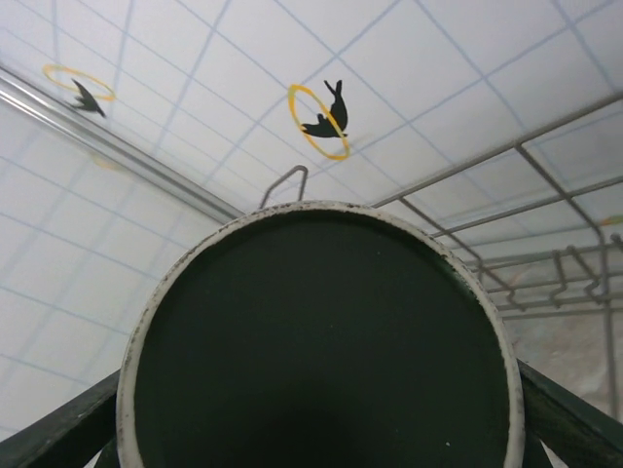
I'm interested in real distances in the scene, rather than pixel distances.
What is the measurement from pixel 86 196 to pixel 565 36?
0.620m

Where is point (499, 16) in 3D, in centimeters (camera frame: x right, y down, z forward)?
(11.8, -14.0, 24.2)

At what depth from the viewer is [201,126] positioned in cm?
48.3

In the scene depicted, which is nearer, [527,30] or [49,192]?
[527,30]

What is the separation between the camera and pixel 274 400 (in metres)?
0.078

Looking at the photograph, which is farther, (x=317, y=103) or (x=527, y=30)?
(x=317, y=103)

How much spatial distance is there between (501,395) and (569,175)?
0.333m

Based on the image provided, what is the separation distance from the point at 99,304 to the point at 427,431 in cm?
61.1

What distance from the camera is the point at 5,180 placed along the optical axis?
53.3 centimetres

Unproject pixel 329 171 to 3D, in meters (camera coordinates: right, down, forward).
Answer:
(0.018, -0.078, 0.471)

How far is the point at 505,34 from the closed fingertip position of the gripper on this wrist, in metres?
0.261

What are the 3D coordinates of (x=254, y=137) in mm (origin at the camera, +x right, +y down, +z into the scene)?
(-74, -118, 467)

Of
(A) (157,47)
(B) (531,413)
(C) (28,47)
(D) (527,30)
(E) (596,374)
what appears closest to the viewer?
(B) (531,413)

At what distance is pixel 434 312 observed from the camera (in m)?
0.086

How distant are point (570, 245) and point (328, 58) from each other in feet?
0.954

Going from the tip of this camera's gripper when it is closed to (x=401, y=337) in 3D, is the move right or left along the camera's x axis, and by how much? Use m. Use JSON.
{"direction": "right", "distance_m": 0.017}

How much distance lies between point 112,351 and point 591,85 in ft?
2.134

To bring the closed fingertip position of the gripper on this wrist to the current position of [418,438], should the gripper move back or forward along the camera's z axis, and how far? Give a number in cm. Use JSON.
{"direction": "back", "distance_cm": 2.0}

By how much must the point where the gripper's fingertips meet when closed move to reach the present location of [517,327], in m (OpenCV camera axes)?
(0.193, 0.055, 0.271)

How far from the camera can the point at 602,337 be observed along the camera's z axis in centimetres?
30.3

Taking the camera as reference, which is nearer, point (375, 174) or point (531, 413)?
point (531, 413)

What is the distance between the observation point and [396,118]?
1.157 feet

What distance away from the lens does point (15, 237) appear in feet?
1.736

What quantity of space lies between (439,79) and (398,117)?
0.058 m

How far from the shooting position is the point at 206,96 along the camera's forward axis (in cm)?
42.5

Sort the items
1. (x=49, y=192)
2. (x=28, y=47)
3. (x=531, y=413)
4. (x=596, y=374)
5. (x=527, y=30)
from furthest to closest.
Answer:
1. (x=49, y=192)
2. (x=28, y=47)
3. (x=596, y=374)
4. (x=527, y=30)
5. (x=531, y=413)

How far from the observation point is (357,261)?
0.091 m
